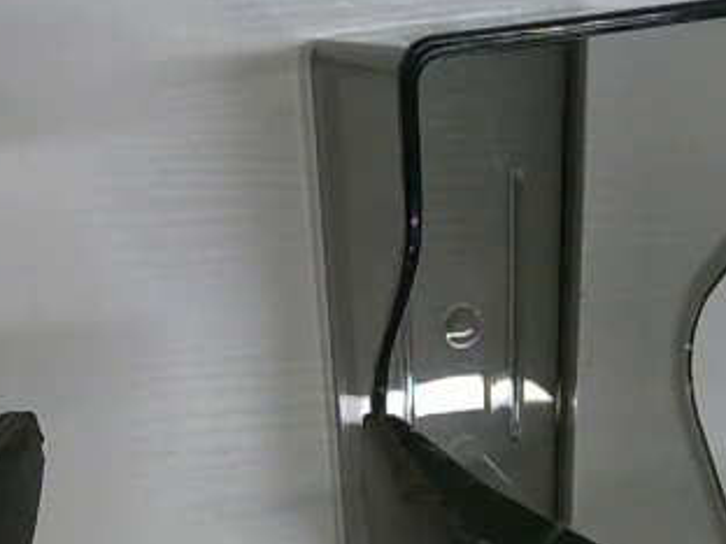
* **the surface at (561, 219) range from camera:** 24.8 centimetres
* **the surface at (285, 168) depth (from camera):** 21.8 centimetres
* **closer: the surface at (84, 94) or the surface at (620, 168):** the surface at (84, 94)
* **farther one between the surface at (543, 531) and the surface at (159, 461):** the surface at (159, 461)
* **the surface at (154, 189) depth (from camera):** 20.8 centimetres
